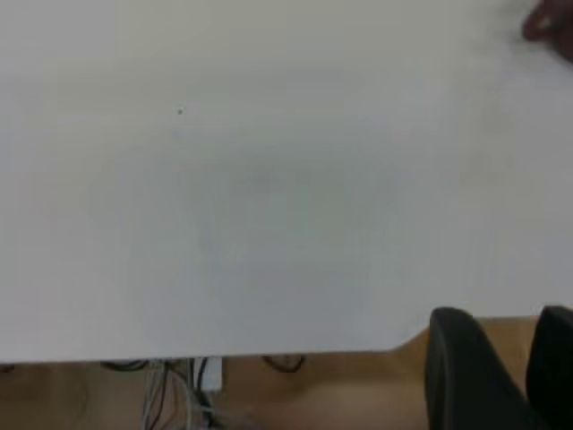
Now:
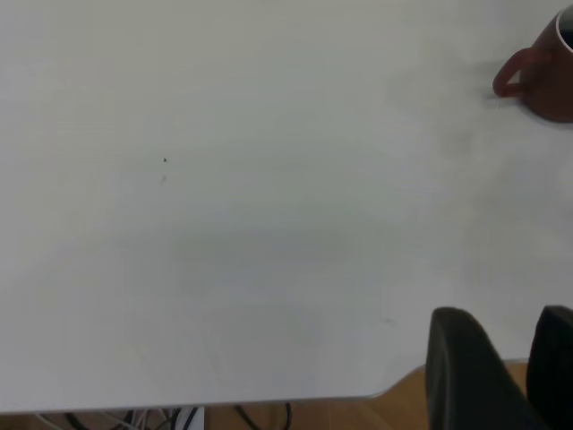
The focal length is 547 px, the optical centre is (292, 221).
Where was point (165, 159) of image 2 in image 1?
[177, 108]
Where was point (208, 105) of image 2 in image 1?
[220, 49]
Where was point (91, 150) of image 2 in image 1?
[102, 98]
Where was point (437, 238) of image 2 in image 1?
[455, 193]
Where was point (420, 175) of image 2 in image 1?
[440, 126]
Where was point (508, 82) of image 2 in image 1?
[539, 25]
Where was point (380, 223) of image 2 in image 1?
[397, 177]
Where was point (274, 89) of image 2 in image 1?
[289, 31]
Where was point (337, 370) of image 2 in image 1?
[351, 325]
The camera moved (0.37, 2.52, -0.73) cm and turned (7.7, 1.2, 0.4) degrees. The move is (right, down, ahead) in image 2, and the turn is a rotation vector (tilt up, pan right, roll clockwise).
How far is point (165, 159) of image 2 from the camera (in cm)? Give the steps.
In image 1: (177, 108)
Lens distortion: small
Without the rotation = (177, 108) rotated by (-7.7, -1.2, -0.4) degrees = (167, 184)
Shift in y = 184 - 159 = 25 px
Pixels from centre = 184 - 221 = -37 px
Depth = (focal length × move down - pixels from centre × move ahead) / shift = (547 × 2.52 - (-37) × (-0.73)) / 25 = (1378.44 - 27.01) / 25 = 1351.43 / 25 = 54.1 cm
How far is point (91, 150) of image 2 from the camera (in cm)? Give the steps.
In image 1: (102, 98)
Lens distortion: small
Without the rotation = (102, 98) rotated by (-7.7, -1.2, -0.4) degrees = (93, 174)
Shift in y = 174 - 150 = 24 px
Pixels from centre = 174 - 221 = -47 px
Depth = (focal length × move down - pixels from centre × move ahead) / shift = (547 × 2.52 - (-47) × (-0.73)) / 24 = (1378.44 - 34.31) / 24 = 1344.13 / 24 = 56.0 cm
